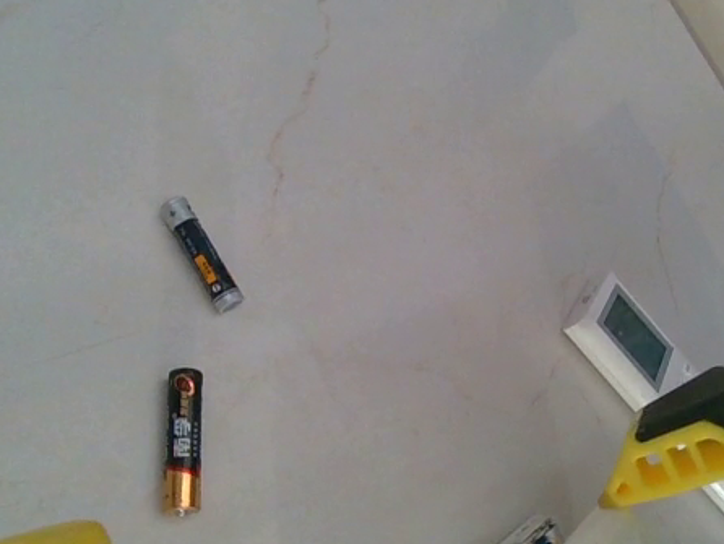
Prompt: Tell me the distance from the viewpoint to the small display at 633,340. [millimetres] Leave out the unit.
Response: 317

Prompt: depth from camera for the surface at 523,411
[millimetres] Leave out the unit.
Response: 275

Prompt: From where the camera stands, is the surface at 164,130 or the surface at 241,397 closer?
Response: surface at 241,397

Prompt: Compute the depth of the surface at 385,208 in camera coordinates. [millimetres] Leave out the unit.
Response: 291

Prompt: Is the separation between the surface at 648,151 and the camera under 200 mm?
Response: no

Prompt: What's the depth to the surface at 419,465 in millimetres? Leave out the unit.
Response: 235

